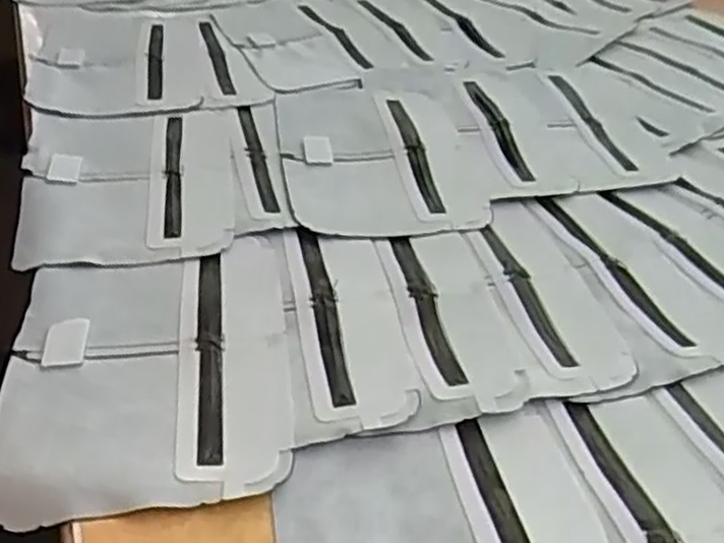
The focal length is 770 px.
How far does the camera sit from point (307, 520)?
31.4 cm

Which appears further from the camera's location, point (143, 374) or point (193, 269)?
point (193, 269)

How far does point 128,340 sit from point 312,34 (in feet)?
1.312

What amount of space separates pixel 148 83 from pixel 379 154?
19.7 cm

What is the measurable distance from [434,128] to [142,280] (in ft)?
0.825

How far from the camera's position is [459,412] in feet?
1.179

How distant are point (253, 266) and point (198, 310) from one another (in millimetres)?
48

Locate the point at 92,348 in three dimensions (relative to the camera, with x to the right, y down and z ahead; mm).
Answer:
(-133, 38, 380)

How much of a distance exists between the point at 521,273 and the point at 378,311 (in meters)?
0.090

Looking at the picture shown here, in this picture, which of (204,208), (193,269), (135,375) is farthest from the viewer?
(204,208)

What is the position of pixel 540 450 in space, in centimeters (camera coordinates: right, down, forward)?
(8.1, 8.1, 34.9)

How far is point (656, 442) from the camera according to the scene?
0.363m

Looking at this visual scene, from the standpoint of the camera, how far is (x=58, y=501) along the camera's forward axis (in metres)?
0.311

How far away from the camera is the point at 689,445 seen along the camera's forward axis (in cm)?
35.8

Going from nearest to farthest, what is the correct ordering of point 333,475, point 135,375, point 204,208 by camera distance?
point 333,475 → point 135,375 → point 204,208

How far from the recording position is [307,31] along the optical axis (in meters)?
0.699

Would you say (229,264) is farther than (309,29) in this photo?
No

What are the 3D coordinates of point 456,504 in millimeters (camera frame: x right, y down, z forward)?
(39, 98, 323)

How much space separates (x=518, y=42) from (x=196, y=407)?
606mm

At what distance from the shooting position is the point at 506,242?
1.572 feet

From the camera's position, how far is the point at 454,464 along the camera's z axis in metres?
0.342

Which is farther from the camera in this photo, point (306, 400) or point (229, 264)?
point (229, 264)

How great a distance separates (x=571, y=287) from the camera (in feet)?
1.480
